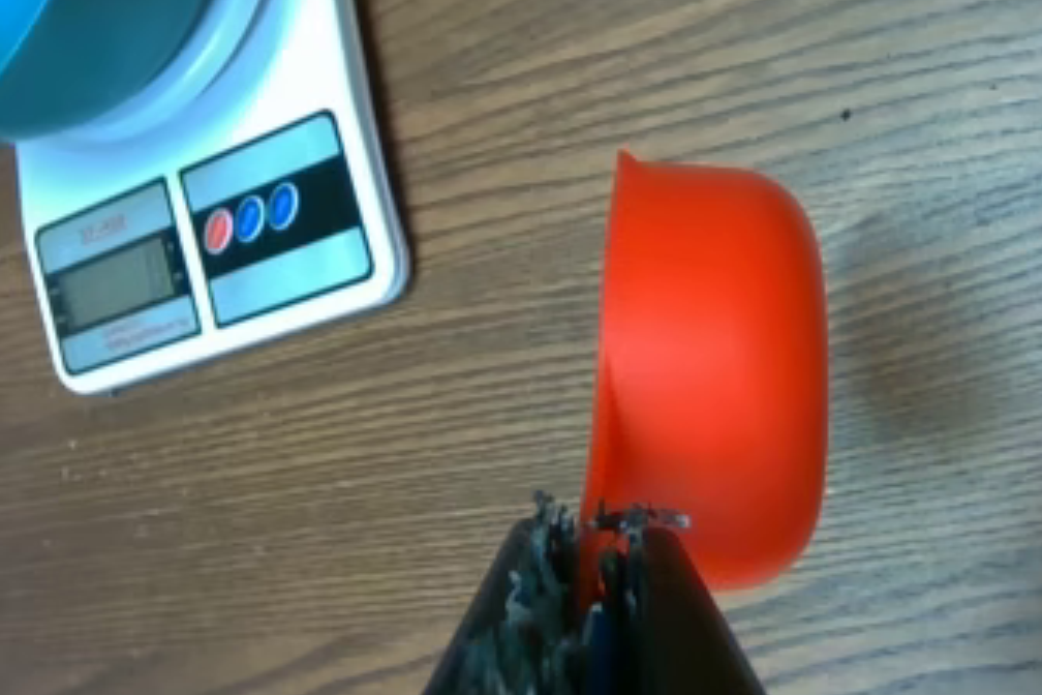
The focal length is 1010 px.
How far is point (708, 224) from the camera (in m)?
0.135
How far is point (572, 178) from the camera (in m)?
0.304
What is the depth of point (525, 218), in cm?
30.9
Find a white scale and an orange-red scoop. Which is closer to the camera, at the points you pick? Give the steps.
White scale: at (212, 228), depth ~ 33.4 cm
Orange-red scoop: at (708, 448), depth ~ 12.5 cm
Compare the depths: 12.5 < 33.4
Closer: orange-red scoop
